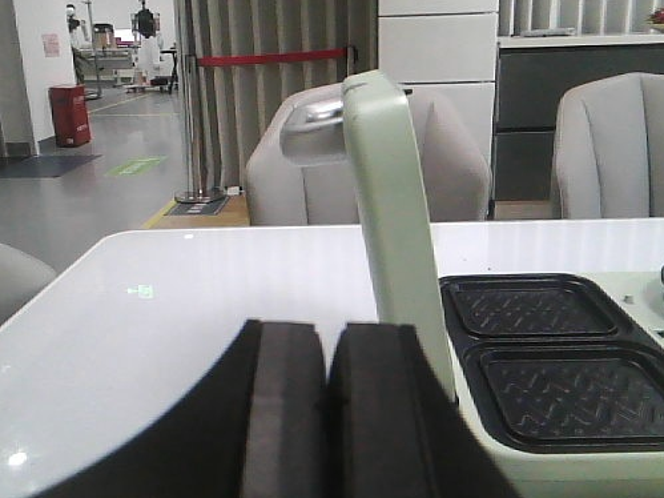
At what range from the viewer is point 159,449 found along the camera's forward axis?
0.079m

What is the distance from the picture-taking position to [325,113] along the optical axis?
0.371 m

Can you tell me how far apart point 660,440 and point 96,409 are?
15.38 inches

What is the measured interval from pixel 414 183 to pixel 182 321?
1.384ft

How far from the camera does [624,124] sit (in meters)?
1.361

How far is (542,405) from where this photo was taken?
400mm

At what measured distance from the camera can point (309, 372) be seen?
10.0 cm

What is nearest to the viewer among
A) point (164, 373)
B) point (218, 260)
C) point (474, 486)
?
point (474, 486)

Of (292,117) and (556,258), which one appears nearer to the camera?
(292,117)

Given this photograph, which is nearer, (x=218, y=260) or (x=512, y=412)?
(x=512, y=412)

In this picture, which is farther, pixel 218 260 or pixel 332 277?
pixel 218 260

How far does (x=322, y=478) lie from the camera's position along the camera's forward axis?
79mm

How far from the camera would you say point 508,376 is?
43.1cm

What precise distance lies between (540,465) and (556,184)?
3.355 feet

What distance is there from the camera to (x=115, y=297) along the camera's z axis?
723 mm

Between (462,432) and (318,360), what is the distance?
0.027 meters

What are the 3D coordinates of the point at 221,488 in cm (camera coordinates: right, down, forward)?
(-1.2, 2.6, 7.3)

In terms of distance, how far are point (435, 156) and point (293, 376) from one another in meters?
1.268

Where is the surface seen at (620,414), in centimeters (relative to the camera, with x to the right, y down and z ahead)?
(16.9, 9.7, 38.9)

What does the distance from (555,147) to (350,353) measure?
131.3cm

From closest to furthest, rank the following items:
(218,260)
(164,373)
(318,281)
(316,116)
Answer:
(316,116)
(164,373)
(318,281)
(218,260)

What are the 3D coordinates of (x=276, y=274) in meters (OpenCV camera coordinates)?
(-0.066, 0.031, 0.773)

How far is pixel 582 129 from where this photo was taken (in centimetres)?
131.6
